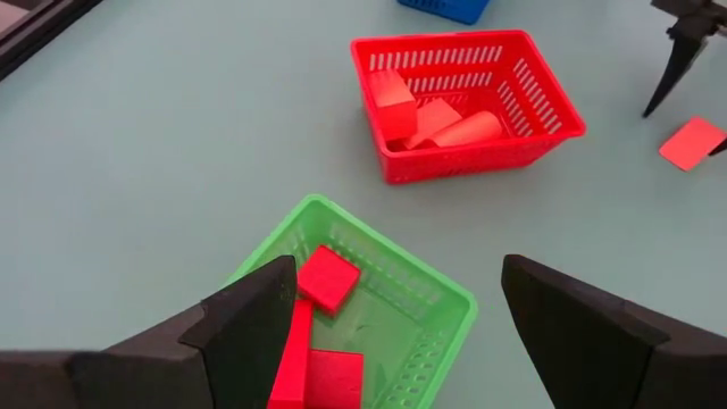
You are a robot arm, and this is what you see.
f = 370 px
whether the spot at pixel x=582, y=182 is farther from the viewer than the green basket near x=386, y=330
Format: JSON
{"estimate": true}
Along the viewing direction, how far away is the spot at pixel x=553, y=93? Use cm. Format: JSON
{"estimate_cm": 28.5}
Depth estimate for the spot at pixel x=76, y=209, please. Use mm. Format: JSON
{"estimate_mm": 253}
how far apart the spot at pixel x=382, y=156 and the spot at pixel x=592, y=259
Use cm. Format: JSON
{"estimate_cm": 18.0}
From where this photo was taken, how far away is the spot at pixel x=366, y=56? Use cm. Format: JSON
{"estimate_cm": 28.5}
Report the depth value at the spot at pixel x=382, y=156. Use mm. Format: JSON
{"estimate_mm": 251}
